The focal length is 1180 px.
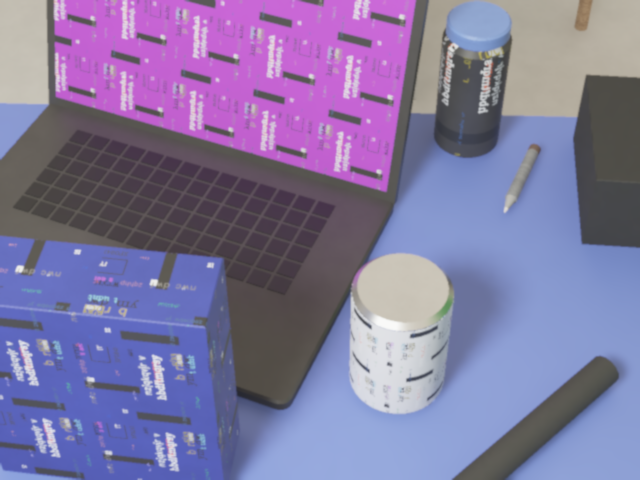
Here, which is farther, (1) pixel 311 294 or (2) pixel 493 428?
(1) pixel 311 294

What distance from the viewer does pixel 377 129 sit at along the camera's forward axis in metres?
1.021

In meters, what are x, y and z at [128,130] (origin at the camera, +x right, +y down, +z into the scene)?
(-0.181, -0.103, 1.117)

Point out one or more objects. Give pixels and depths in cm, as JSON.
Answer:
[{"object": "can", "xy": [399, 332], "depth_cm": 83.3}, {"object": "marker", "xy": [521, 175], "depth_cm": 107.4}]

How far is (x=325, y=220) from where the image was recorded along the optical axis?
3.393ft

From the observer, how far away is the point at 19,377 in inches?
30.87

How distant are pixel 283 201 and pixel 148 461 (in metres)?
0.298

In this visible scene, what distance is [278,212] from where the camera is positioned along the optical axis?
1.041m

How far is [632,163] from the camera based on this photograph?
98.7cm

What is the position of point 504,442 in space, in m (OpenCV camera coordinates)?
(0.135, 0.148, 0.864)

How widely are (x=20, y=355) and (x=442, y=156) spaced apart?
1.594ft

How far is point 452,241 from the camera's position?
1034 mm

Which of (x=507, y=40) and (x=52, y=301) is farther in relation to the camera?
(x=507, y=40)

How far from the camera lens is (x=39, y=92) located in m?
2.439

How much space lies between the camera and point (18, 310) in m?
0.731

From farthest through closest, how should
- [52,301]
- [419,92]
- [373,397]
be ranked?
[419,92]
[373,397]
[52,301]

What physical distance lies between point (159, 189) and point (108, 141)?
0.276ft

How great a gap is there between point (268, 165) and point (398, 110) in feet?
0.472
